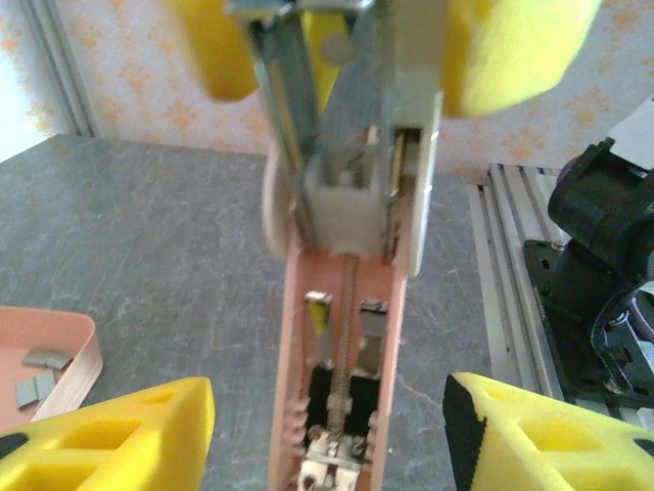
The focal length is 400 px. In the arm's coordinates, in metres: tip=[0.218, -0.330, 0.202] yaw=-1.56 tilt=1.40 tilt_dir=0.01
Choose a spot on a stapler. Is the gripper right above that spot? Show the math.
Stapler: at (336, 339)
Going straight down, the gripper lands at: (327, 395)
Offset right in the image: about 0.001 m
Offset up in the image: about 0.001 m
Image right, in the arm's axes = (cos(yaw), sin(yaw)) = (cos(-1.56), sin(-1.56)) = (0.011, -1.000)
Image up, in the arm's axes = (-sin(yaw), cos(yaw)) = (1.000, 0.011)
Move = offset right * image right + offset up * image up = 0.001 * (0.011, -1.000) + 0.001 * (1.000, 0.011) = (0.001, -0.001) m
New position = tip + move = (0.218, -0.330) + (0.001, -0.001) = (0.219, -0.331) m
Length of the move = sqrt(0.001^2 + (-0.001)^2) = 0.001 m
Lined up (within 0.02 m)? 0.001 < 0.02, so yes
